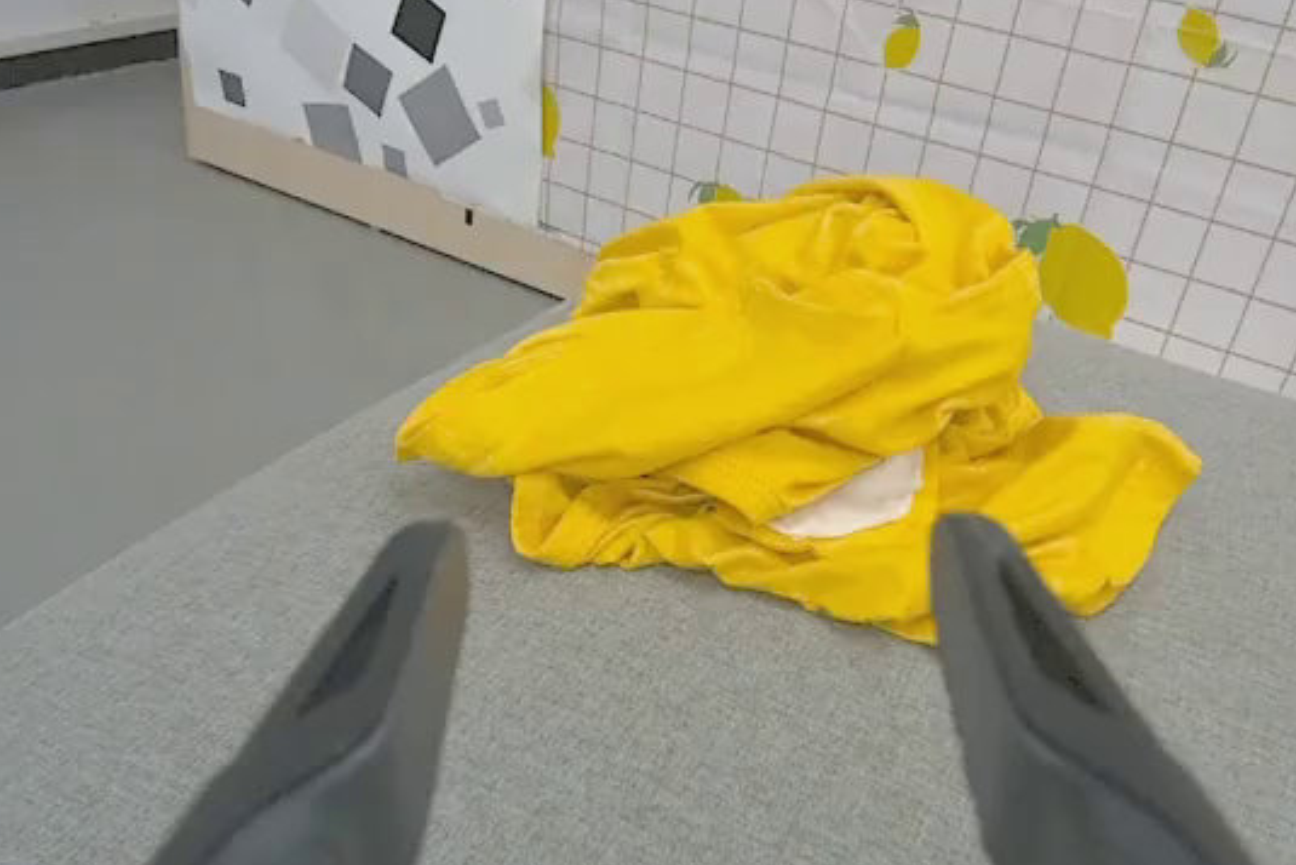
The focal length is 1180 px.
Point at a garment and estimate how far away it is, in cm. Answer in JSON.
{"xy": [793, 340], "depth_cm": 34.4}
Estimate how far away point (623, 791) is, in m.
0.280
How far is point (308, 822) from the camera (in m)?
0.078
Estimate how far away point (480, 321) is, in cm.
125.9
